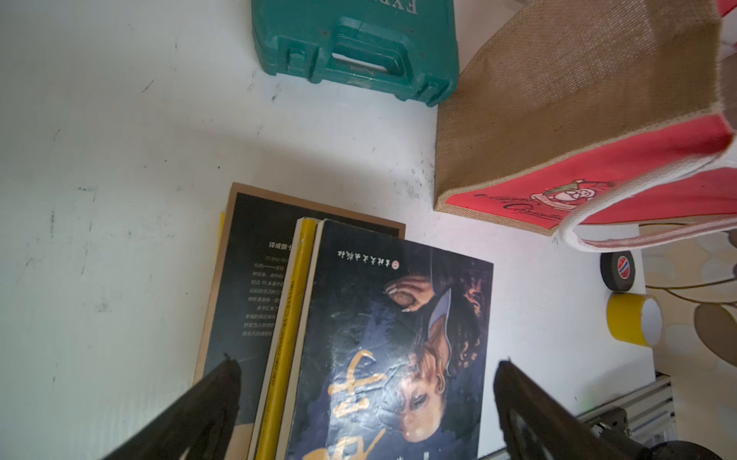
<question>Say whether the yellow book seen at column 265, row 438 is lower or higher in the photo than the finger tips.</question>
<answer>The yellow book seen at column 265, row 438 is lower in the photo.</answer>
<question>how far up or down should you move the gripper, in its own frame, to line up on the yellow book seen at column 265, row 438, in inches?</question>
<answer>The TCP, moving up or down in the end effector's frame to center on the yellow book seen at column 265, row 438, needs to go 3.2 in down.</answer>
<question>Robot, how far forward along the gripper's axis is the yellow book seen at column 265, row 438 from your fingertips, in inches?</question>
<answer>Roughly 0.8 in ahead of the tips.</answer>
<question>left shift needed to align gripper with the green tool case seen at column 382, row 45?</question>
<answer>no</answer>
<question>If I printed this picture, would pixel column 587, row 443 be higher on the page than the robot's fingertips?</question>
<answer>No.</answer>
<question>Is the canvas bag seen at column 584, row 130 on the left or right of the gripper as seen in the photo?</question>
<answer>I'd say right.</answer>
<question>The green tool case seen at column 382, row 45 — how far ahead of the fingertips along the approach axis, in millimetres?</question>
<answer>That'd be 295 mm.</answer>
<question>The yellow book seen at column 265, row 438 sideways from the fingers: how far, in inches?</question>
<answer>For the yellow book seen at column 265, row 438: 2.4 in to the left.</answer>
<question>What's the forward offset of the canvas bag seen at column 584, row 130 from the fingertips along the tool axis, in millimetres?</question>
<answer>About 162 mm.</answer>
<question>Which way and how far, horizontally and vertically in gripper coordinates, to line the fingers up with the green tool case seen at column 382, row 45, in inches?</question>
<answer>The in-plane displacement from the gripper axis to the green tool case seen at column 382, row 45 amounts to 0.7 in to the right and 5.2 in up.</answer>
